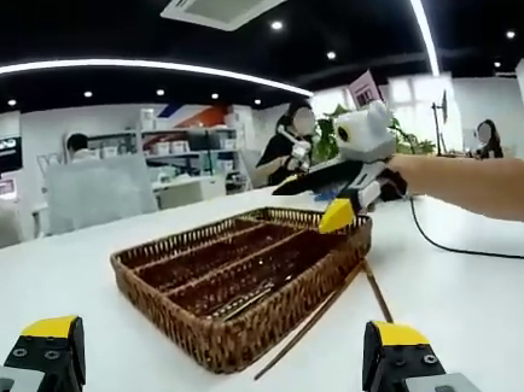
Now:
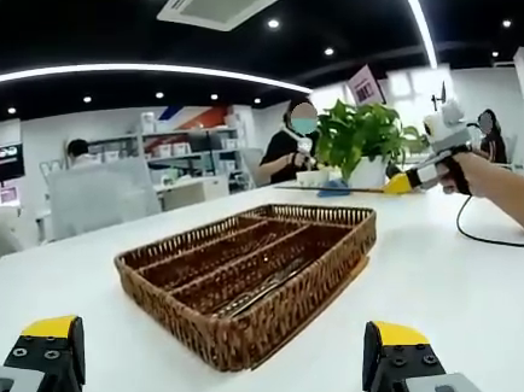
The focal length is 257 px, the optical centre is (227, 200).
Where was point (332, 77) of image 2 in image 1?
[333, 81]
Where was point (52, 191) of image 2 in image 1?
[49, 185]
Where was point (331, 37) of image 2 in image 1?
[333, 41]
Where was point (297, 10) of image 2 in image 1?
[301, 12]
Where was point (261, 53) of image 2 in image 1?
[263, 54]
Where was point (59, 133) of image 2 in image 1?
[59, 127]
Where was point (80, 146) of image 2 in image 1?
[79, 141]
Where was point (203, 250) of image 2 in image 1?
[199, 251]
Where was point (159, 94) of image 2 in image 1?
[160, 91]
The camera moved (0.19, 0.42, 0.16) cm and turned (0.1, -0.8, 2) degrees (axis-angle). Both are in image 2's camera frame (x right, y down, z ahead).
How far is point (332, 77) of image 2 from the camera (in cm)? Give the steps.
Match in image 1: (333, 81)
Lens distortion: too large to triangulate
Depth by eye ~ 454.2 cm
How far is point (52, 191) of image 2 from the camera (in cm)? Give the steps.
Match in image 1: (49, 185)
Lens distortion: too large to triangulate
Depth by eye ~ 85.5 cm
